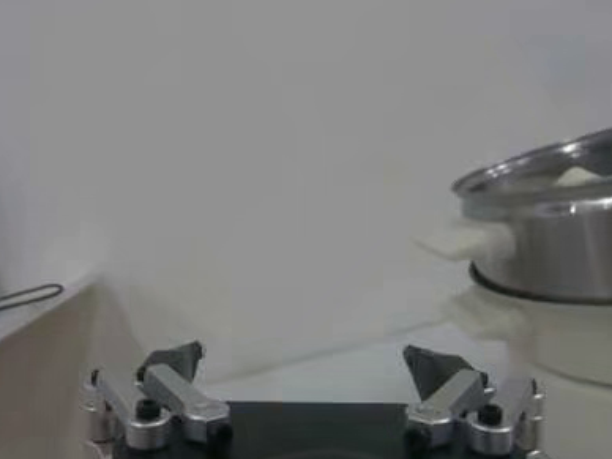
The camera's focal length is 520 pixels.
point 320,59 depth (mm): 706
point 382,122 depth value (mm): 711
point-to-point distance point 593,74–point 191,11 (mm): 543
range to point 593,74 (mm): 683
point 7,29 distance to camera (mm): 731
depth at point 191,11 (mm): 710
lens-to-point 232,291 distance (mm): 752
